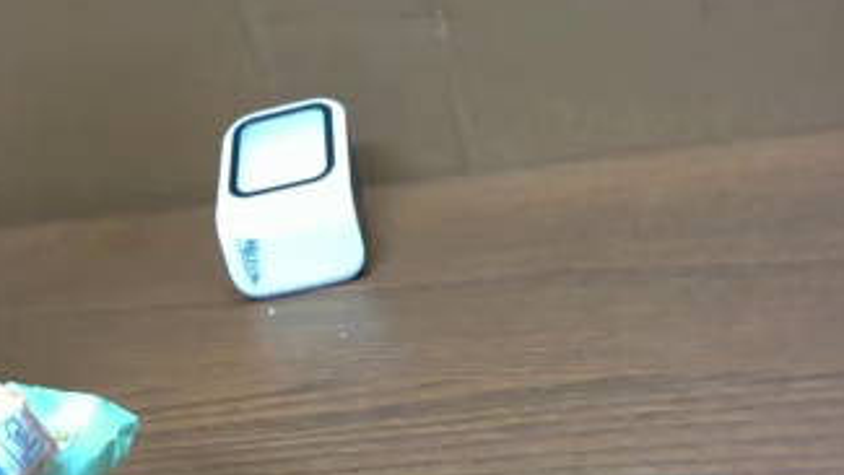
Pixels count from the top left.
The width of the small white boxy scanner at (286, 211) is 89 mm.
